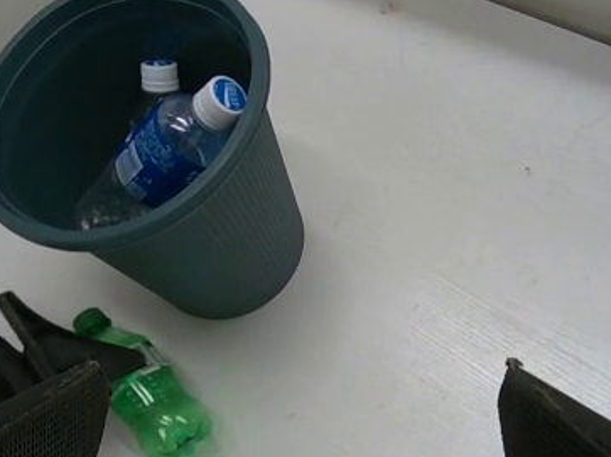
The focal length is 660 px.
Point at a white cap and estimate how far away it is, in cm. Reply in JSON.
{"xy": [220, 100], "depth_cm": 43.0}
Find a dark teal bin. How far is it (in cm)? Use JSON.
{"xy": [216, 250], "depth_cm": 50.7}
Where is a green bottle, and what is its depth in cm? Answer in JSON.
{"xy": [167, 420], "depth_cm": 53.7}
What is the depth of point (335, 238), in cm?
66.6
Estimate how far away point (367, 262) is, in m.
0.650
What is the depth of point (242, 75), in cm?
52.0
